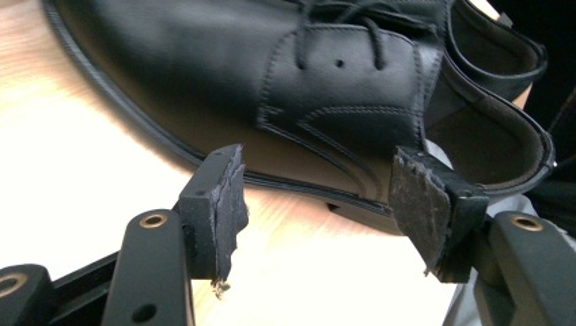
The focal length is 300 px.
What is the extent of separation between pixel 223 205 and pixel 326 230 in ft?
0.43

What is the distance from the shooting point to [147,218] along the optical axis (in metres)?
0.07

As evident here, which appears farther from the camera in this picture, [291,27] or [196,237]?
[291,27]

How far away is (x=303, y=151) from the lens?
0.498ft

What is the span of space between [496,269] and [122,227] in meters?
0.16

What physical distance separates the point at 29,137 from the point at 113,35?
0.07m

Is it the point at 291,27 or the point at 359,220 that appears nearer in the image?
the point at 291,27

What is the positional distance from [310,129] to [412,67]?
5.3 cm

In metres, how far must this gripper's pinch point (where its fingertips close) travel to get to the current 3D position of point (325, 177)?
0.05

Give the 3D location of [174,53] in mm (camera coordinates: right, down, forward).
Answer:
(-55, -53, 143)

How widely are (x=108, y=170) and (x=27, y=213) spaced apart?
0.04 metres

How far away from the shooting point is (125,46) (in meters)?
0.15

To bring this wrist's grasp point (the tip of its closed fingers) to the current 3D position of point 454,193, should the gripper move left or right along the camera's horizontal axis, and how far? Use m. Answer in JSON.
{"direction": "right", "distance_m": 0.031}

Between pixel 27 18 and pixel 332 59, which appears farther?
pixel 27 18

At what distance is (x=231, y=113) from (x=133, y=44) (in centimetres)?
6.0

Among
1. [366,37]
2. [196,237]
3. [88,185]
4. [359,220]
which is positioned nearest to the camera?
[196,237]

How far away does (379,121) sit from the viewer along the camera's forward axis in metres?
0.14

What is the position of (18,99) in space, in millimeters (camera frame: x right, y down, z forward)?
(-141, -33, 153)

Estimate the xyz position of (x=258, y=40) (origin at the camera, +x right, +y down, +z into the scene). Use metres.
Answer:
(-0.014, -0.057, 0.137)

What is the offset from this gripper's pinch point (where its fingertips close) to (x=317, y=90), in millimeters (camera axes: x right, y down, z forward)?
(4, -36, 25)

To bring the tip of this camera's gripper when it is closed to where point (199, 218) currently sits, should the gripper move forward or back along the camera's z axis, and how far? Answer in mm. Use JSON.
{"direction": "back", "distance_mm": 38}

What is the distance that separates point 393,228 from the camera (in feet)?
0.68

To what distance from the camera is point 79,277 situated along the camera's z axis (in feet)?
0.21

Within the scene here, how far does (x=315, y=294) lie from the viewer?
182 mm

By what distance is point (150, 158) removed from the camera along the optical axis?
169mm

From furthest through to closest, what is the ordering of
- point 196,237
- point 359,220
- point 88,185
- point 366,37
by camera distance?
point 359,220 > point 88,185 > point 366,37 > point 196,237

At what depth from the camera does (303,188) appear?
17.7 centimetres
